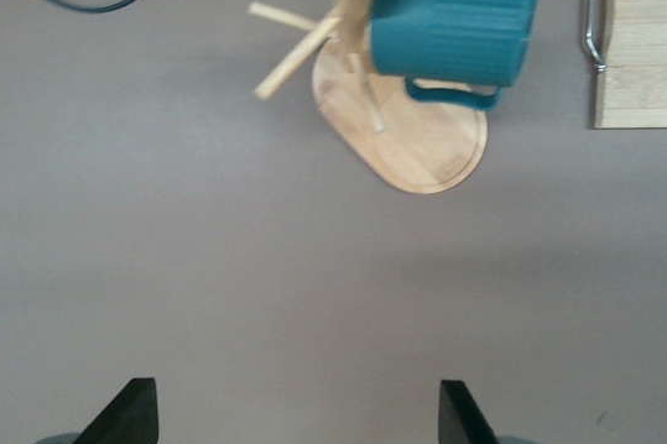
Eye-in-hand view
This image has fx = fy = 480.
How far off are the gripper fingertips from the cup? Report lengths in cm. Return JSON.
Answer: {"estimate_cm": 25.1}
